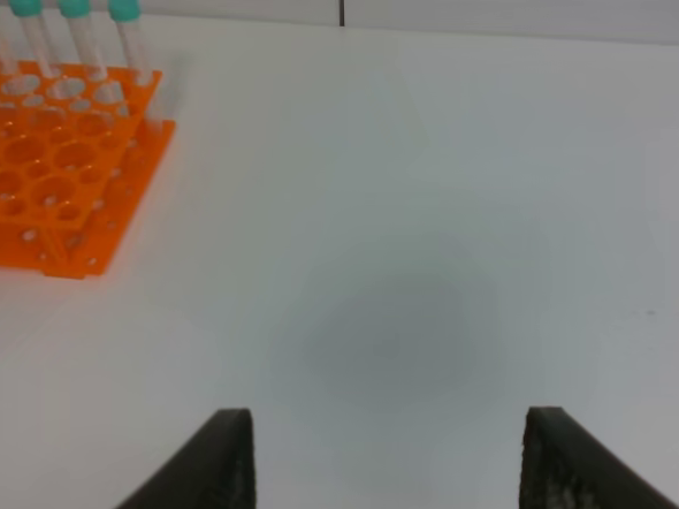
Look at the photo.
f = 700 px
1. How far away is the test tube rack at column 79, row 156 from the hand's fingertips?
about 40.7 centimetres
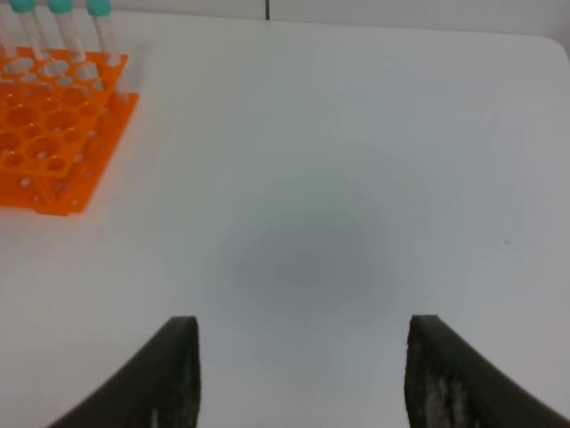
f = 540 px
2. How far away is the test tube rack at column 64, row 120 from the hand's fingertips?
about 40.6 centimetres
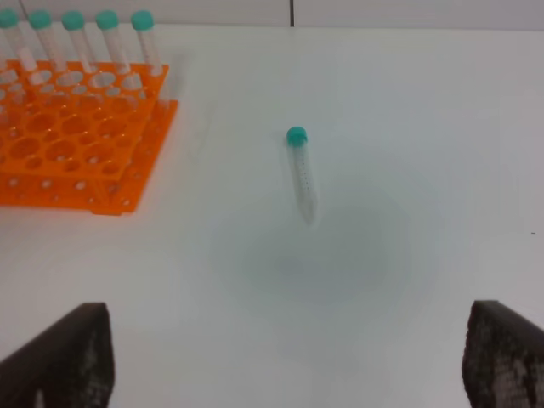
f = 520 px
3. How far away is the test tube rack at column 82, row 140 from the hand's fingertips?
about 39.7 centimetres
